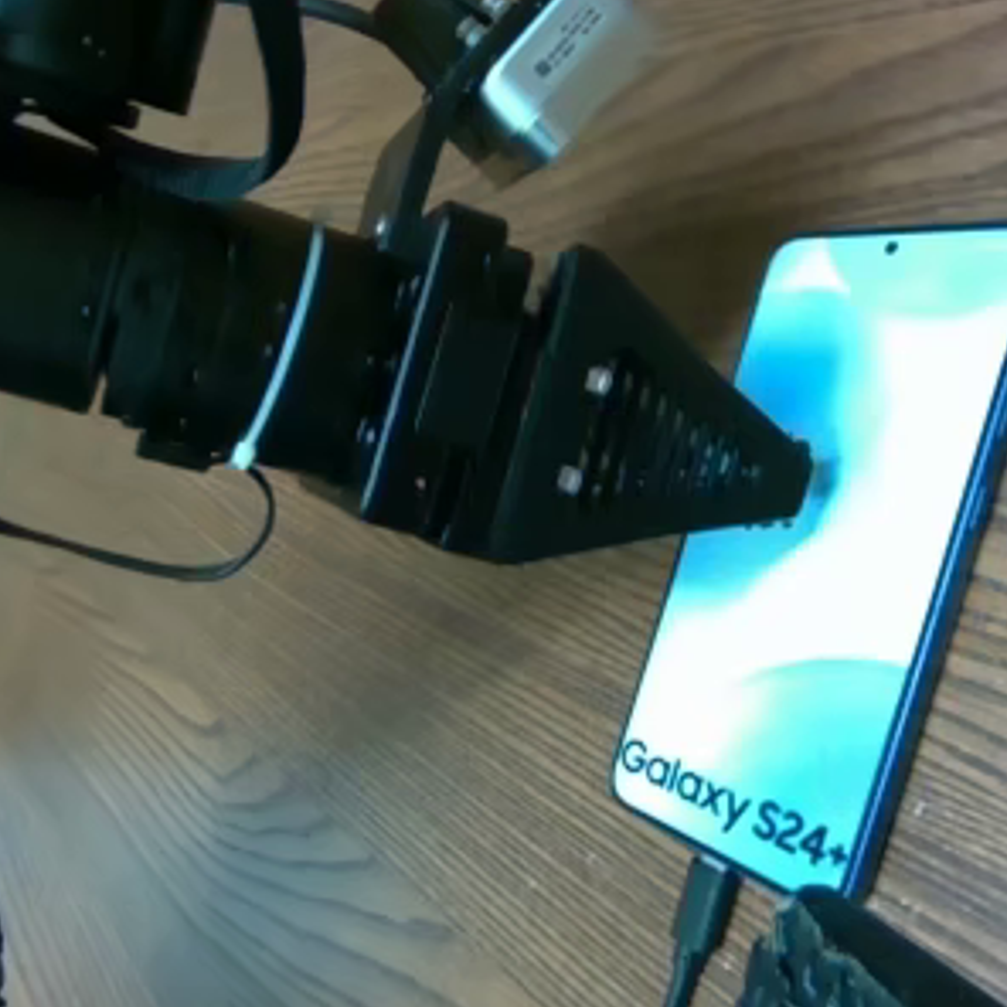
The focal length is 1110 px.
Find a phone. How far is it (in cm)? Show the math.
Position in the image: (896, 335)
Endpoints: (730, 862), (929, 229)
Apparent size = √((929 − 730)² + (862 − 229)²) = 664 px
Actual size ≈ 15.7 cm
Distance = focal length × actual size / apparent size = 1110 × 15.7 / 664 = 26.2 cm
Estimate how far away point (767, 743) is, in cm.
26.2
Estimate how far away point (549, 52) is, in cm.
23.8
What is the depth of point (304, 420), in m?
0.230
